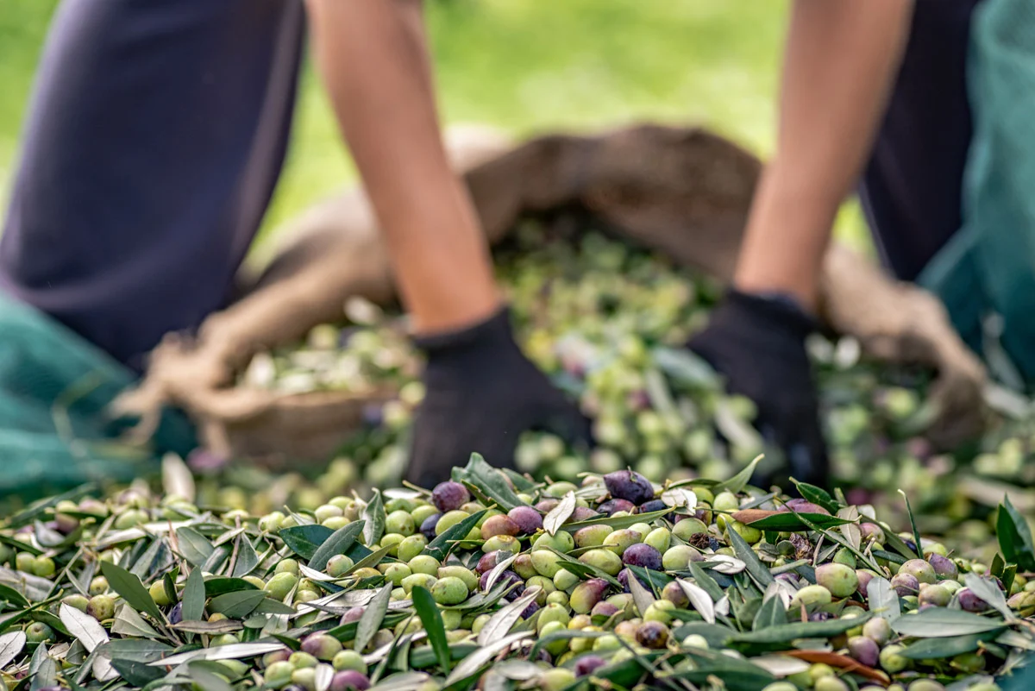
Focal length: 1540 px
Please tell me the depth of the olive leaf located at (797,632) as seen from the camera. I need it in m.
0.583 meters.
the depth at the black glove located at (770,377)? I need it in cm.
90.8 centimeters.
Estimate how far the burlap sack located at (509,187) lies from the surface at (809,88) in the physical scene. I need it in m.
0.282 meters.
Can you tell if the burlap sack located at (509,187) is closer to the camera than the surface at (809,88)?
No.
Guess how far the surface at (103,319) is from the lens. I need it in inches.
43.2 inches.
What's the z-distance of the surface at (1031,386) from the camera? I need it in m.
1.032 meters.
